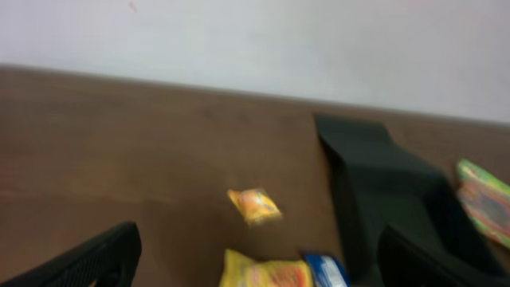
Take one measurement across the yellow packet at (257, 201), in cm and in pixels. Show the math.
Actual size: about 5.0 cm
Endpoints: (241, 213), (266, 195)
Size in pixels = sqrt((266 - 241)^2 + (213 - 195)^2) = 31 px
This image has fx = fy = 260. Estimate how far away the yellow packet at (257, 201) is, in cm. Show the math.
Distance = focal length * actual size / size in pixels = 260 * 5.0 / 31 = 41.9 cm
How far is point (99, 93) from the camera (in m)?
0.576
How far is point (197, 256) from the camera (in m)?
0.377
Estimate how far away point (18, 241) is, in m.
0.350
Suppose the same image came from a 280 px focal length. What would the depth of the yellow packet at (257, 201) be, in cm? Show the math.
Distance = focal length * actual size / size in pixels = 280 * 5.0 / 31 = 45.2 cm
